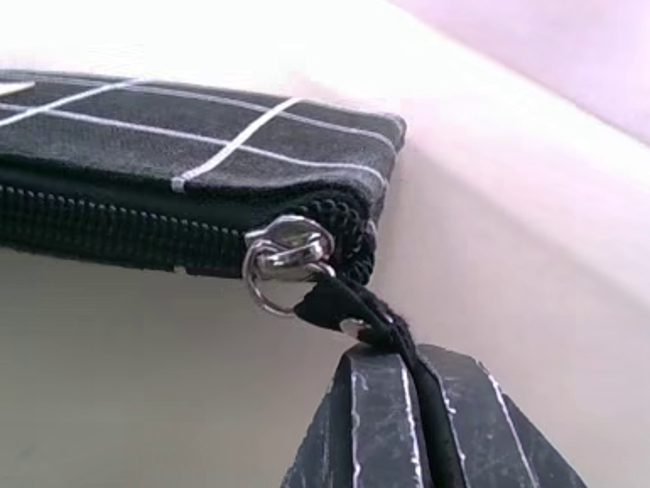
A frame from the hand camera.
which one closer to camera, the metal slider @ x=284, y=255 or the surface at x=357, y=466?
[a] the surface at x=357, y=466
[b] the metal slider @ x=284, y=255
[a] the surface at x=357, y=466
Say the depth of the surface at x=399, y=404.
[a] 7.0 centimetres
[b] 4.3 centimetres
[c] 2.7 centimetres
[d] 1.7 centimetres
[a] 7.0 centimetres
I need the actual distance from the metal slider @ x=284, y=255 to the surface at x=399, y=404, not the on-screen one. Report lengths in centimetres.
2.7 centimetres
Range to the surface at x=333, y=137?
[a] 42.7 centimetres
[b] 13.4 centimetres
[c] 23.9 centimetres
[b] 13.4 centimetres
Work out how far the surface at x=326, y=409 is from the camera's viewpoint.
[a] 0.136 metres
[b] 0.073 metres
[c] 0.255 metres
[b] 0.073 metres
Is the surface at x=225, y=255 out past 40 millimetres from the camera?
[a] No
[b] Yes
[b] Yes
